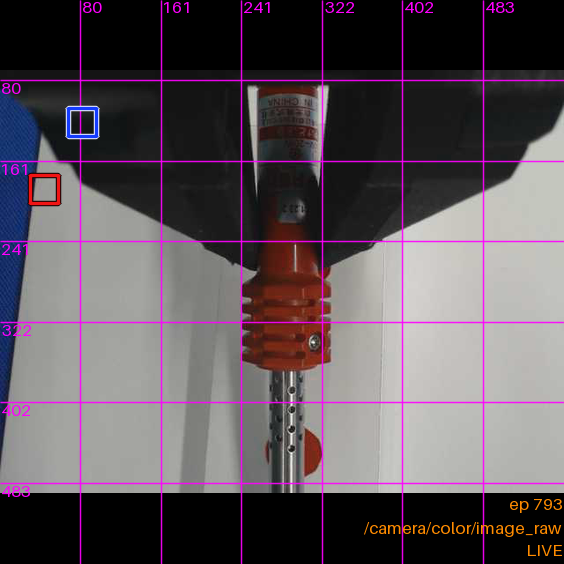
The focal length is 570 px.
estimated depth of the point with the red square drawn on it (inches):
9
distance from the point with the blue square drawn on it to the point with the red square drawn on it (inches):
7
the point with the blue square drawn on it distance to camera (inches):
2
